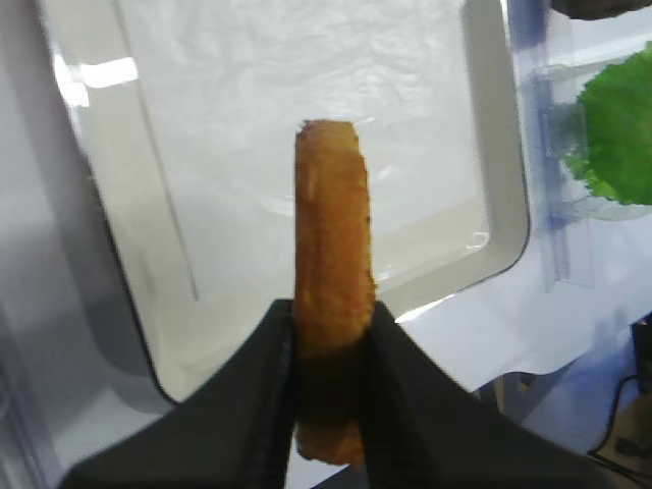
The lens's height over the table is 27 centimetres.
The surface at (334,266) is 18 centimetres above the table.
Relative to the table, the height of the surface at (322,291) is 18 centimetres.
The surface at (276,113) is 0 centimetres above the table.
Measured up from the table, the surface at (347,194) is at 18 centimetres.
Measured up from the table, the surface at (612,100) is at 4 centimetres.
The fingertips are 17 centimetres off the table.
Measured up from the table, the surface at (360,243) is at 18 centimetres.
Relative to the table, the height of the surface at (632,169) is 5 centimetres.
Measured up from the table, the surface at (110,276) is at 0 centimetres.
